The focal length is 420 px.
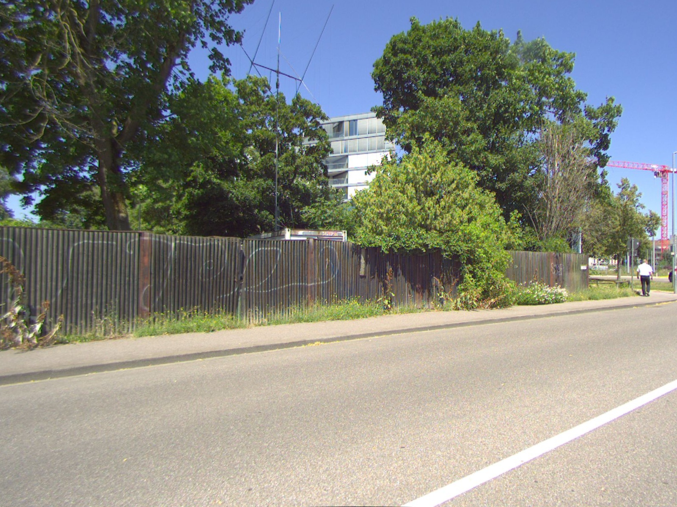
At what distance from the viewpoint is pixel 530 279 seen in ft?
53.9

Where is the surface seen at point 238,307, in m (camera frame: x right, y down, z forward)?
(-2.35, 1.25, 10.04)

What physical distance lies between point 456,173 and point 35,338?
14.7m

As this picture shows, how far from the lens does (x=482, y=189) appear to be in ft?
57.8

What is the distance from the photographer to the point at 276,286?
10.6m

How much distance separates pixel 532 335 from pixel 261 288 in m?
6.28

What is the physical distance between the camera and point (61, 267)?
26.8 ft

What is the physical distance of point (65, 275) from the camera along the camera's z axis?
828 centimetres

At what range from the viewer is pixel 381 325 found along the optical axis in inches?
368

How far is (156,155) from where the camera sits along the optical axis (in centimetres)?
1469

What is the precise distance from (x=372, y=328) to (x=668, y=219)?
102 ft

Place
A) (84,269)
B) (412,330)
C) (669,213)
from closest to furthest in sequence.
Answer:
(84,269) < (412,330) < (669,213)

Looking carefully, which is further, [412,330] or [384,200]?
[384,200]

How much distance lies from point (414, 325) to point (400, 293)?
3.23 m

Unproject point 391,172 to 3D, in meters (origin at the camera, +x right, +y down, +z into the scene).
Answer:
(2.22, -3.24, 17.23)

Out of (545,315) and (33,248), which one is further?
(545,315)

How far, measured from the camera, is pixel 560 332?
9005mm

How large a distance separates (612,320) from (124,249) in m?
12.2

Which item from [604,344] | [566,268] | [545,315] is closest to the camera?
[604,344]

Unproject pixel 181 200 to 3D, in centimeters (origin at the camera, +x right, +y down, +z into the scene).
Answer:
(-1006, -329, 2750)

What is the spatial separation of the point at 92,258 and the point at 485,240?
39.9 feet

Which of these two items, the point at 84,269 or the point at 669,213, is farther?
the point at 669,213

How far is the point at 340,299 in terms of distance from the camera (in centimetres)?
1163
